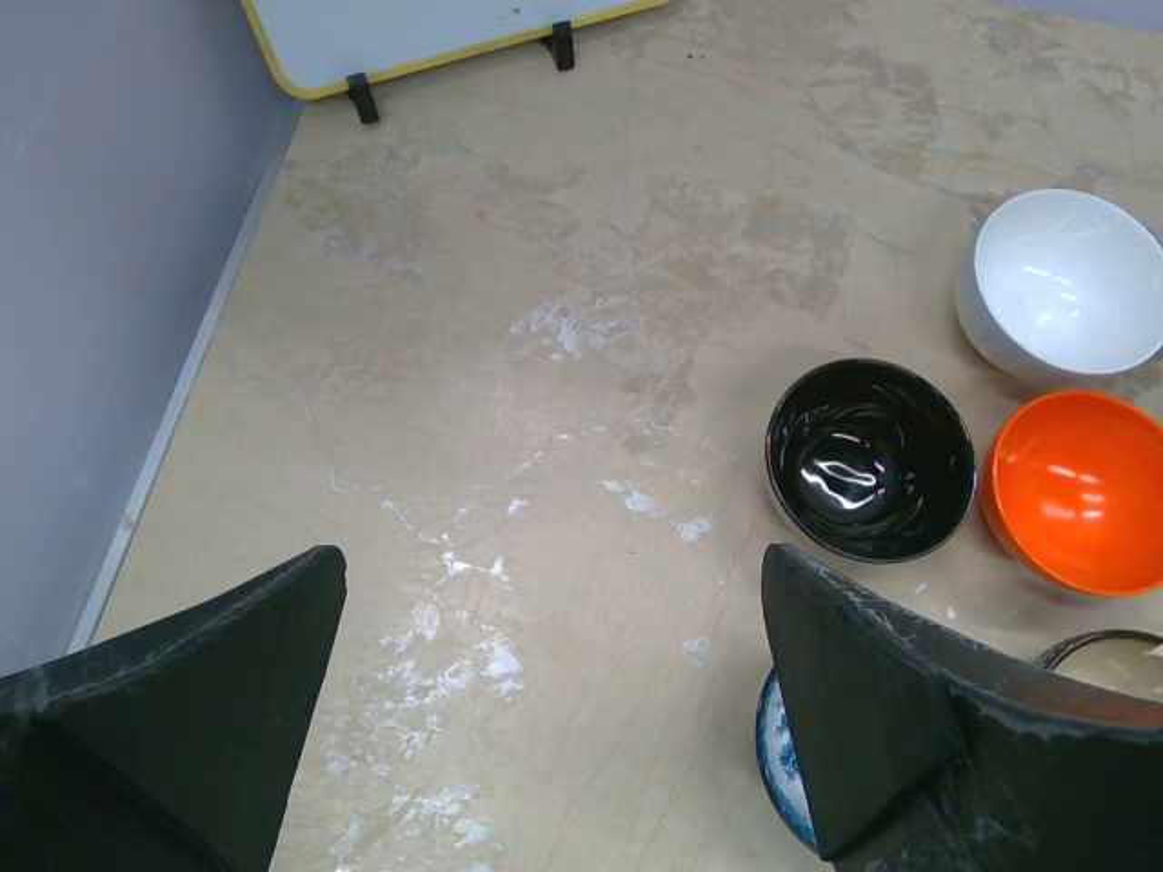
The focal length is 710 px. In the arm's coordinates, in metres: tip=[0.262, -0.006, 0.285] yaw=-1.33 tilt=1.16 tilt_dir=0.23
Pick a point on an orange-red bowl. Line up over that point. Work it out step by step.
Orange-red bowl: at (1073, 482)
Where the gripper would land: (565, 636)
Error right in the picture ≈ 0.294 m
Error up in the picture ≈ 0.082 m
Picture right, in the arm's axes = (cos(yaw), sin(yaw)) = (cos(-1.33), sin(-1.33)) = (0.238, -0.971)
Picture up, in the arm's axes = (-sin(yaw), cos(yaw)) = (0.971, 0.238)
Move = error right × picture right + error up × picture up = 0.294 × (0.238, -0.971) + 0.082 × (0.971, 0.238) = (0.150, -0.266) m
Goal = tip + move = (0.262, -0.006) + (0.150, -0.266) = (0.412, -0.272) m
Length of the move = √(0.150² + (-0.266)²) = 0.305 m
Already lined up (within 0.02 m)? 0.305 ≥ 0.02, so no
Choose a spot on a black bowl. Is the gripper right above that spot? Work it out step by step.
Black bowl: at (869, 449)
Where the gripper would land: (565, 636)
Error right in the picture ≈ 0.176 m
Error up in the picture ≈ 0.102 m
Picture right, in the arm's axes = (cos(yaw), sin(yaw)) = (cos(-1.33), sin(-1.33)) = (0.238, -0.971)
Picture up, in the arm's axes = (-sin(yaw), cos(yaw)) = (0.971, 0.238)
Move = error right × picture right + error up × picture up = 0.176 × (0.238, -0.971) + 0.102 × (0.971, 0.238) = (0.141, -0.147) m
Goal = tip + move = (0.262, -0.006) + (0.141, -0.147) = (0.403, -0.153) m
Length of the move = √(0.141² + (-0.147)²) = 0.204 m
Lined up (within 0.02 m)? 0.204 ≥ 0.02, so no
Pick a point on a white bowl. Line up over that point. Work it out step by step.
White bowl: at (1060, 289)
Where the gripper would land: (565, 636)
Error right in the picture ≈ 0.309 m
Error up in the picture ≈ 0.204 m
Picture right, in the arm's axes = (cos(yaw), sin(yaw)) = (cos(-1.33), sin(-1.33)) = (0.238, -0.971)
Picture up, in the arm's axes = (-sin(yaw), cos(yaw)) = (0.971, 0.238)
Move = error right × picture right + error up × picture up = 0.309 × (0.238, -0.971) + 0.204 × (0.971, 0.238) = (0.272, -0.251) m
Goal = tip + move = (0.262, -0.006) + (0.272, -0.251) = (0.534, -0.257) m
Length of the move = √(0.272² + (-0.251)²) = 0.370 m
Already lined up (within 0.02 m)? 0.370 ≥ 0.02, so no
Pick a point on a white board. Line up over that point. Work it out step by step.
White board: at (317, 40)
Where the gripper would land: (565, 636)
Error right in the picture ≈ -0.162 m
Error up in the picture ≈ 0.368 m
Picture right, in the arm's axes = (cos(yaw), sin(yaw)) = (cos(-1.33), sin(-1.33)) = (0.238, -0.971)
Picture up, in the arm's axes = (-sin(yaw), cos(yaw)) = (0.971, 0.238)
Move = error right × picture right + error up × picture up = -0.162 × (0.238, -0.971) + 0.368 × (0.971, 0.238) = (0.319, 0.245) m
Goal = tip + move = (0.262, -0.006) + (0.319, 0.245) = (0.581, 0.239) m
Length of the move = √(0.319² + 0.245²) = 0.402 m
Already lined up (within 0.02 m)? 0.402 ≥ 0.02, so no
